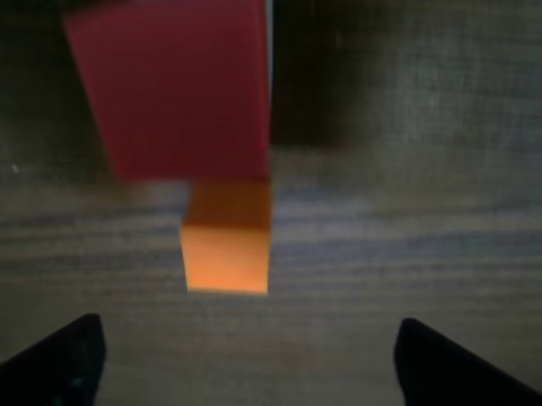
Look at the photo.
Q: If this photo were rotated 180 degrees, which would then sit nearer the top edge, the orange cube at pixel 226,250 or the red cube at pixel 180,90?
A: the orange cube
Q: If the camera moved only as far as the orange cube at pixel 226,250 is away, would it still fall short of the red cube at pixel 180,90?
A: no
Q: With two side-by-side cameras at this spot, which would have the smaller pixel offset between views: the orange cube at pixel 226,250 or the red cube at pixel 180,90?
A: the orange cube
